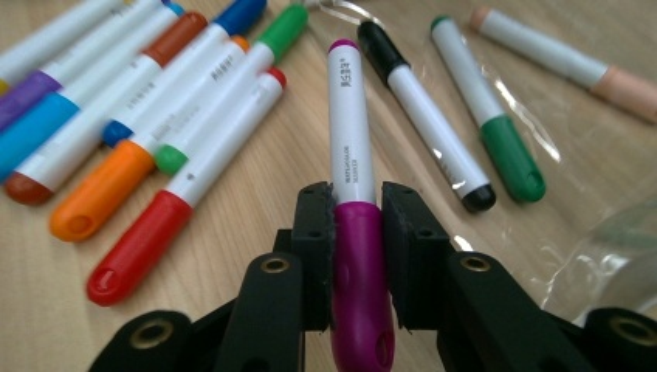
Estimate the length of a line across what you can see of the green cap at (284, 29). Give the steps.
Real size ≈ 1.6 cm
Edges: (274, 20), (295, 39)
Size in pixels = sqrt((295 - 274)^2 + (39 - 20)^2) = 28 px
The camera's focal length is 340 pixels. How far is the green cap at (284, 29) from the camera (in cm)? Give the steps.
Depth = focal length * real size / size in pixels = 340 * 1.6 / 28 = 19.4 cm
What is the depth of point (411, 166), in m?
0.176
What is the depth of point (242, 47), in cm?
18.8
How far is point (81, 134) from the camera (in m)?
0.152
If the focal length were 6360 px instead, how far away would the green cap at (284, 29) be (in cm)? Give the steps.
Depth = focal length * real size / size in pixels = 6360 * 1.6 / 28 = 363.4 cm
